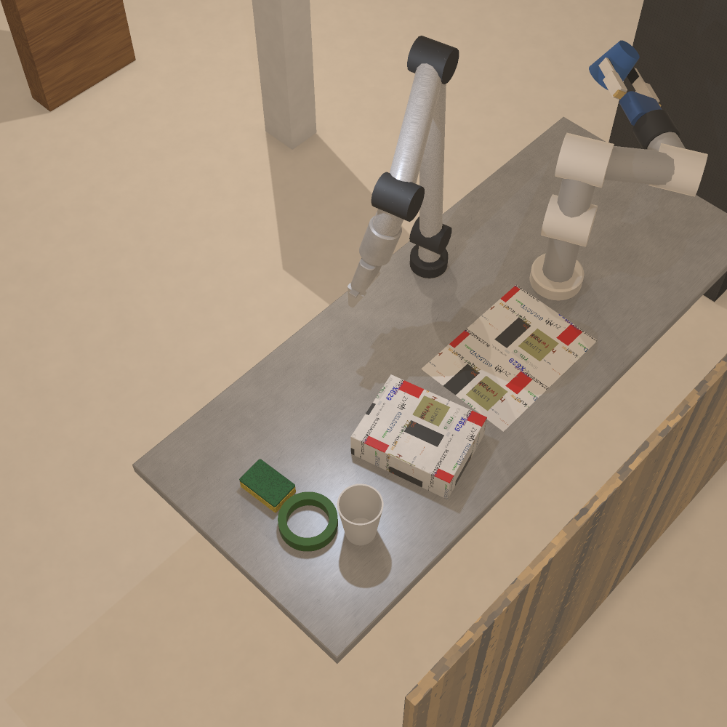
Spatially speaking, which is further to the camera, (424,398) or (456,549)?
(456,549)

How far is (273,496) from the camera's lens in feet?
6.26

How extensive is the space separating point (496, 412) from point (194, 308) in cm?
131.2

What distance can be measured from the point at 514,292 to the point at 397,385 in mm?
377

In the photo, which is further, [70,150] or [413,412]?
[70,150]

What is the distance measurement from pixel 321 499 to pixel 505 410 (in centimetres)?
40.3

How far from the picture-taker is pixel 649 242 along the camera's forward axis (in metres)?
2.29

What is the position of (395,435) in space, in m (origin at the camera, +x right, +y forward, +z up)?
(0.059, 1.941, -0.130)

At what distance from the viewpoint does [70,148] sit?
3.48 metres

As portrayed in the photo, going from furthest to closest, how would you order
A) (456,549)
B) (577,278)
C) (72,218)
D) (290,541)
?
(72,218) → (456,549) → (577,278) → (290,541)

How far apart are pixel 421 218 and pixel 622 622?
1.12m

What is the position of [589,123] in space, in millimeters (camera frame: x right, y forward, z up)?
(752, 3538, 798)

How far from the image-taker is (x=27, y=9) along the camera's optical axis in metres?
3.27

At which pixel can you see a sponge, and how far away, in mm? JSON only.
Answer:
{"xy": [267, 485], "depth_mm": 1921}

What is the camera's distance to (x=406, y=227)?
327.3 cm

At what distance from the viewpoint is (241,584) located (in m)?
2.60

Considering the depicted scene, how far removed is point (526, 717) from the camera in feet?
7.91

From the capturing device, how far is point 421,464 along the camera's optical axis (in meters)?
1.91
